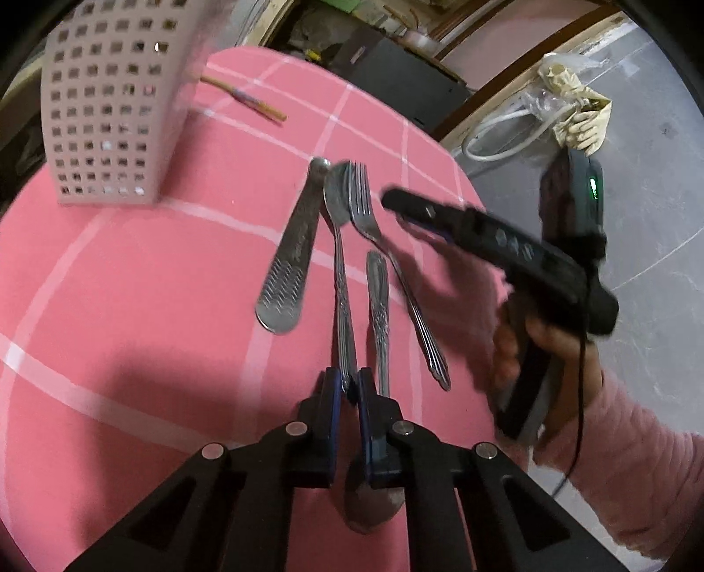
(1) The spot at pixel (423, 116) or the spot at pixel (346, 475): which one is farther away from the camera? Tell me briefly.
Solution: The spot at pixel (423, 116) is the farther one.
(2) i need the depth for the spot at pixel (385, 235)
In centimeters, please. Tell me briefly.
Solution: I'd say 20.1 cm.
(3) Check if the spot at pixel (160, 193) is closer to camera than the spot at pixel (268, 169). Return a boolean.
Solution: True
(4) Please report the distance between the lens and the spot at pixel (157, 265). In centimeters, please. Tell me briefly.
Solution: Approximately 9.8 cm.
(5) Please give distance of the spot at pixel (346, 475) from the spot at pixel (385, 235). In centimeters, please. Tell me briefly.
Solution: Around 16.5 cm, point to point.
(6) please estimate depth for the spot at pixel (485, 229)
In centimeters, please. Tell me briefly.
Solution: It's roughly 11.9 cm from the lens.
